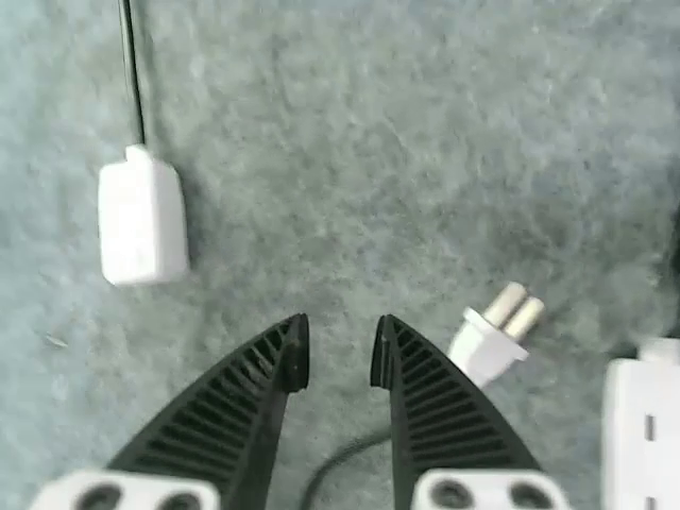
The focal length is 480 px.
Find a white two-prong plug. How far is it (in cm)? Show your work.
Pixel: (485, 347)
Edges: (479, 313), (524, 358)
Size in the image = sqrt((524 - 479)**2 + (358 - 313)**2) = 64 px
True size ~ 2.1 cm
Depth = focal length * true size / size in the image = 480 * 2.1 / 64 = 15.8 cm
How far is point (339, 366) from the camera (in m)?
0.18
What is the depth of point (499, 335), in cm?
16.3
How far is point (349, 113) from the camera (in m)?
0.19
